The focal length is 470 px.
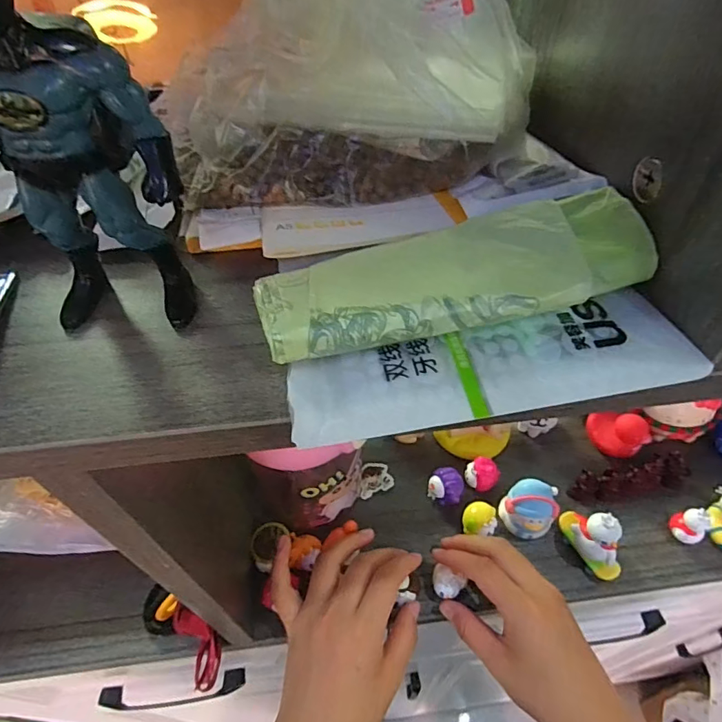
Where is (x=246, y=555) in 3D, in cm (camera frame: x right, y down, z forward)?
(-9.0, 15.4, 37.1)

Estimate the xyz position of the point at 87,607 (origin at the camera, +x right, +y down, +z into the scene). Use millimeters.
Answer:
(-214, 193, 370)

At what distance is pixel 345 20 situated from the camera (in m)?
0.18

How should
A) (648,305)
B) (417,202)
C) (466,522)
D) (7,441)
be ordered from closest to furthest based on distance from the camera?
1. (7,441)
2. (648,305)
3. (417,202)
4. (466,522)

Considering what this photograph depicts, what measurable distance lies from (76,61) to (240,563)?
1.119 ft

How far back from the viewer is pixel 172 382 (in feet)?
0.50

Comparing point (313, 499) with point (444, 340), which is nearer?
point (444, 340)

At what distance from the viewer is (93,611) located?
0.37 m

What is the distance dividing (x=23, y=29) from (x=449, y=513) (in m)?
0.40

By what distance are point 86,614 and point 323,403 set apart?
35.6 cm

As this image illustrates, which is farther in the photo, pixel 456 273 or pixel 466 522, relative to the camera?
pixel 466 522

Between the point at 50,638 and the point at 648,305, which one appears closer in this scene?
the point at 648,305

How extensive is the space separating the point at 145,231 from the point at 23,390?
6.4cm

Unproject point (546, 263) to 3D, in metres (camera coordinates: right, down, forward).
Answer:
(0.063, -0.033, 0.159)

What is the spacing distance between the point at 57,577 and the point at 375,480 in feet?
0.89

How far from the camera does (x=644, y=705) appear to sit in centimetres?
110.7

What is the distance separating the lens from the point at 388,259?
168mm

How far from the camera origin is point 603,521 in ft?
1.15

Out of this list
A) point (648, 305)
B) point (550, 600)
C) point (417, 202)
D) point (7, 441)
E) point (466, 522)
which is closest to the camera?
point (7, 441)

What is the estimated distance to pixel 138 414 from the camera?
0.14 meters

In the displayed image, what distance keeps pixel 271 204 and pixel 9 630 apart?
15.59 inches

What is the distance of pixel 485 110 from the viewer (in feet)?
0.60

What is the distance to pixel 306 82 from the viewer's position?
195 mm
